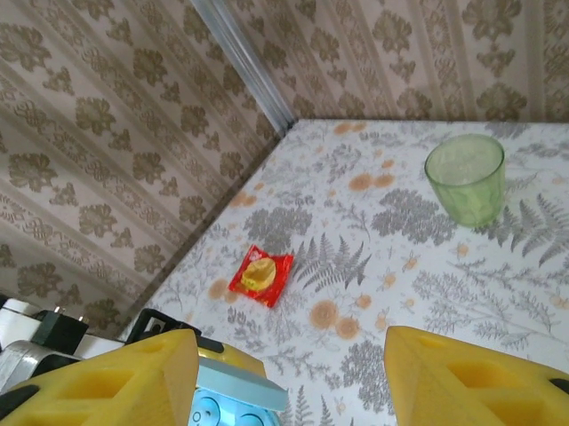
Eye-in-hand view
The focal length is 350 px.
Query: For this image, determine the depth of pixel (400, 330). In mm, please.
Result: Estimated at 85 mm.
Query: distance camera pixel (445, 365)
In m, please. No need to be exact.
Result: Around 0.07 m.
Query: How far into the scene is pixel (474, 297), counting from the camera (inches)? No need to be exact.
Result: 15 in from the camera.
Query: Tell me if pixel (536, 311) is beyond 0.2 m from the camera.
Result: yes
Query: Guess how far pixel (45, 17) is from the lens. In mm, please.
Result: I'd say 551 mm.
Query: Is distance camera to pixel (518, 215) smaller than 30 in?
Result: yes
